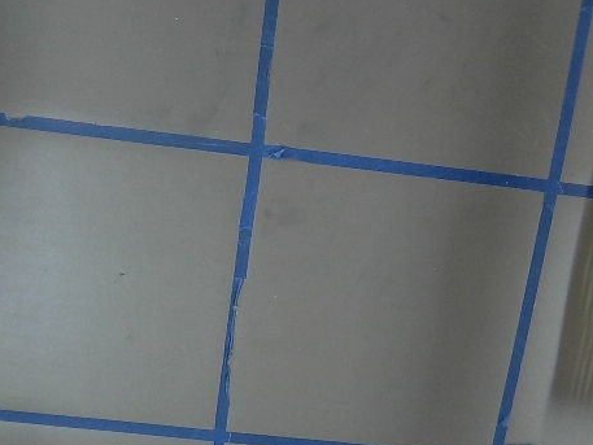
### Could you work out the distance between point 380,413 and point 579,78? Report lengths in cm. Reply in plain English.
Taking depth into account, point 380,413 and point 579,78 are 30.9 cm apart.

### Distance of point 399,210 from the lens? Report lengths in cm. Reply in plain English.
From the viewpoint of this photo, point 399,210 is 48.0 cm away.

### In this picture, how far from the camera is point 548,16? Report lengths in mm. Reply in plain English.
From the lens, point 548,16 is about 468 mm away.

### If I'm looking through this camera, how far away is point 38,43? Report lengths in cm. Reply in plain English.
Relative to the camera, point 38,43 sits at a depth of 43.9 cm.

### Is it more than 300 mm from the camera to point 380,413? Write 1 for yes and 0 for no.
1

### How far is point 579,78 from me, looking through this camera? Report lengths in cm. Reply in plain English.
In this image, the depth of point 579,78 is roughly 47.7 cm.

